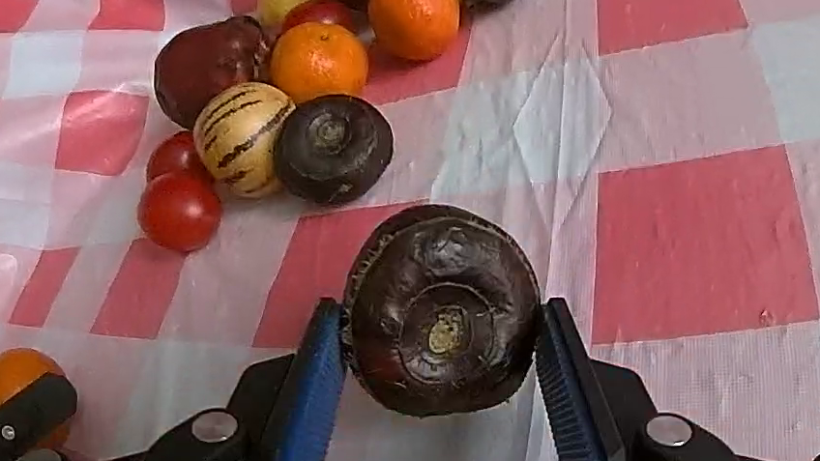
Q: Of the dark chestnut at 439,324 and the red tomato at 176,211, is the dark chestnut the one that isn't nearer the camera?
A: No.
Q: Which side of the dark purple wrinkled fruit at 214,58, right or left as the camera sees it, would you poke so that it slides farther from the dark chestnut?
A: Right.
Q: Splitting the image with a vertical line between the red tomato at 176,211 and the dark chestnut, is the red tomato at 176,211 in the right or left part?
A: Left.
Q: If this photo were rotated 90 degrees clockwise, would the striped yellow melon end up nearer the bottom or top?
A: Top.
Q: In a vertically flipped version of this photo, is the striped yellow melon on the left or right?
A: Left.
